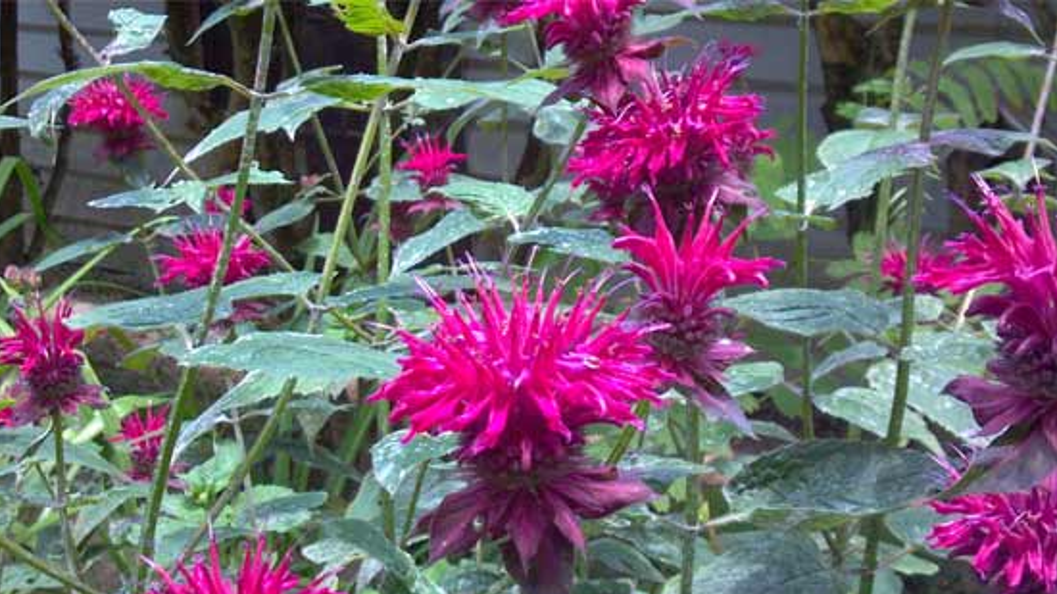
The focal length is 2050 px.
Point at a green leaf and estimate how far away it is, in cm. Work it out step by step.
Position in the image: (193, 302)
Endpoints: (73, 323), (319, 277)
Size in pixels = sqrt((319 - 73)**2 + (323 - 277)**2) = 250 px
Actual size ~ 6.8 cm
Depth = focal length * actual size / size in pixels = 2050 * 6.8 / 250 = 55.8 cm
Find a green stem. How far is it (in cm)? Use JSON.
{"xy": [688, 587], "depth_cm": 58.6}
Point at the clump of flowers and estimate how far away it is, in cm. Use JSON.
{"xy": [523, 423], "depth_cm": 46.3}
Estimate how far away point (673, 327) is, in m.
0.524
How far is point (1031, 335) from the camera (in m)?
0.471
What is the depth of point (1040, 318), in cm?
47.0
